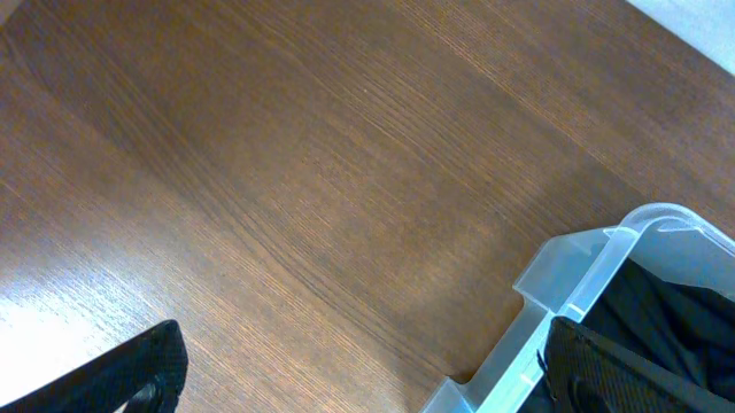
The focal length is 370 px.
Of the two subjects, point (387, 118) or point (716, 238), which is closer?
point (716, 238)

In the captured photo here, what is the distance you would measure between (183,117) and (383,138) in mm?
197

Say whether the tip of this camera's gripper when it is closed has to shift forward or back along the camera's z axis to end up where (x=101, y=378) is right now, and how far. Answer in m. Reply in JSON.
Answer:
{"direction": "back", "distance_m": 0.029}

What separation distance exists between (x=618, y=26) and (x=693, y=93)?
9.7 centimetres

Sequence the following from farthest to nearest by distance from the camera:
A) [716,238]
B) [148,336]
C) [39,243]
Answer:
[39,243] > [716,238] > [148,336]

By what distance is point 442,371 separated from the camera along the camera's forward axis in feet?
1.13

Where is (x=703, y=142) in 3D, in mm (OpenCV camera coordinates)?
(324, -63, 357)

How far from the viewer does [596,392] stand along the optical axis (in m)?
0.08

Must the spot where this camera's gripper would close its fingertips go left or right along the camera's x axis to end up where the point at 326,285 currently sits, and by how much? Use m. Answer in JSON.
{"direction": "left", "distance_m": 0.039}

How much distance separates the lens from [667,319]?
1.067 feet

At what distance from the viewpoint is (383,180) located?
0.36 metres

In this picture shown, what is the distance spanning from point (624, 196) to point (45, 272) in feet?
1.84

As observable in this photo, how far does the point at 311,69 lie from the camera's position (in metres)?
0.37

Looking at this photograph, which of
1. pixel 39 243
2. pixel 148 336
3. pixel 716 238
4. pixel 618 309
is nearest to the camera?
pixel 148 336

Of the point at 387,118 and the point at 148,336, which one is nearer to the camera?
the point at 148,336

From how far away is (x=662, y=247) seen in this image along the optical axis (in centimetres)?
26.8

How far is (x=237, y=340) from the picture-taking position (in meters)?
0.35

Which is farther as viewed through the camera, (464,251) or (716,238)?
(464,251)

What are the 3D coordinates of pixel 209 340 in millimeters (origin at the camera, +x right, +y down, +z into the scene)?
(-150, 125, 350)

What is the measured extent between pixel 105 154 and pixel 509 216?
0.40 meters

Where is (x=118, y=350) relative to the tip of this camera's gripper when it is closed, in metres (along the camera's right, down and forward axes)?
(-0.050, -0.004, -0.020)

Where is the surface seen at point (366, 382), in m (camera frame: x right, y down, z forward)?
(-0.002, 0.163, 0.346)

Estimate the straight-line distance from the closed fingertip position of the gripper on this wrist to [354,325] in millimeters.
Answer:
266

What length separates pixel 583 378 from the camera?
8.0cm

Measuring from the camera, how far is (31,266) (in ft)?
1.17

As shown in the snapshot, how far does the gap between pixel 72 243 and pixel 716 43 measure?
2.133 ft

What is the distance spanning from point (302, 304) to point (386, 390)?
0.11 meters
